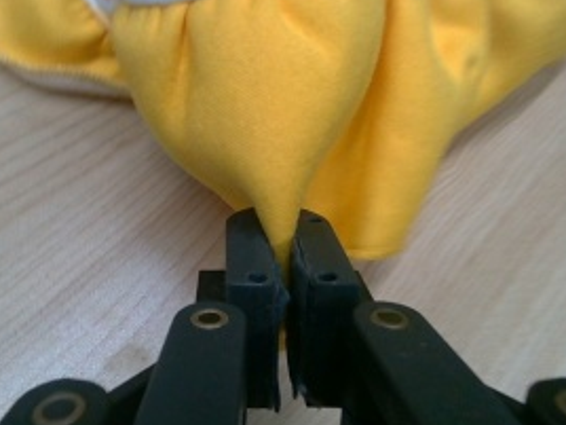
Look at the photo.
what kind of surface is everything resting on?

it's a light surface with a wood-grain look.

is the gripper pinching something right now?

yes, some fabric

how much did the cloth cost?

i can't tell the price of the cloth from a photo.

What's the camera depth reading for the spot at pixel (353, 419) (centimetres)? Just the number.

7.4

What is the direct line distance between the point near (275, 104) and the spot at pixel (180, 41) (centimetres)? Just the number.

2.4

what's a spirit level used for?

it's used to check whether a surface is perfectly horizontal or vertical.

